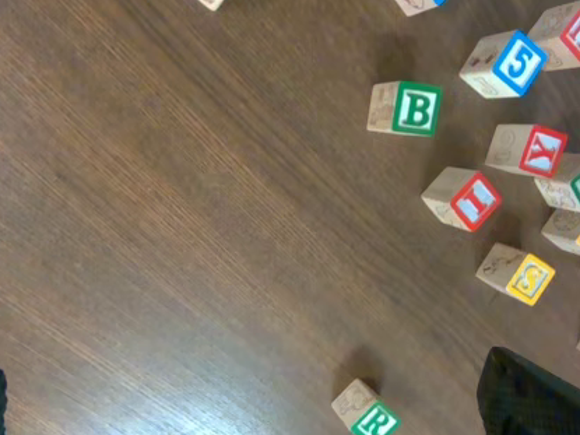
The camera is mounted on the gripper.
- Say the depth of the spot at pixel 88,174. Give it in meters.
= 0.261
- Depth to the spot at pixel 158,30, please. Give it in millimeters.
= 259
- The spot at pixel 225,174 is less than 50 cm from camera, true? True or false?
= True
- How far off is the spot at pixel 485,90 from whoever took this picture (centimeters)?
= 33.0
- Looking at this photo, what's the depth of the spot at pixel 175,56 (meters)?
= 0.265
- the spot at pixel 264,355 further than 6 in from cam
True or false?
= True
